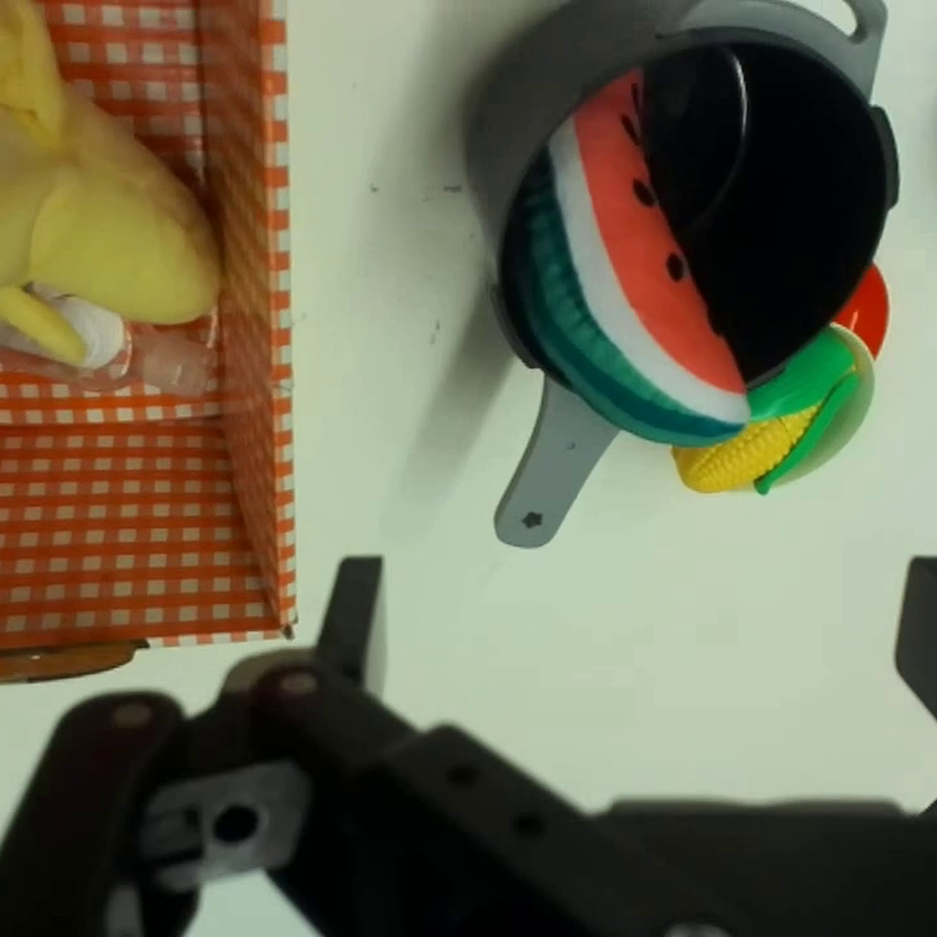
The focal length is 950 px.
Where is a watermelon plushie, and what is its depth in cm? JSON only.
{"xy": [629, 342], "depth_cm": 26.4}
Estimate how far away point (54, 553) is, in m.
0.319
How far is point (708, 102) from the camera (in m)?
0.318
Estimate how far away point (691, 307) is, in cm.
27.1
